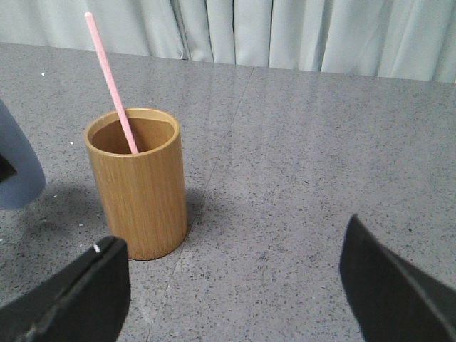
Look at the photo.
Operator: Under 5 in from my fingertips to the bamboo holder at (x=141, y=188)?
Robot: nope
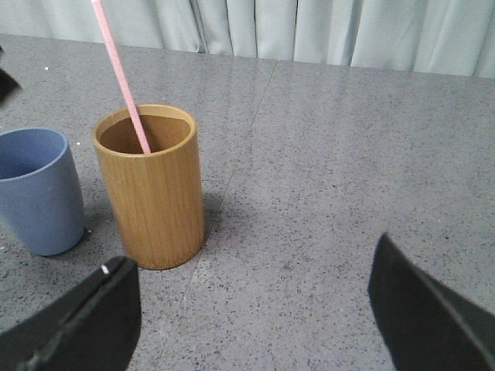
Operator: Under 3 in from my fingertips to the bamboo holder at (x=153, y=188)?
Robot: nope
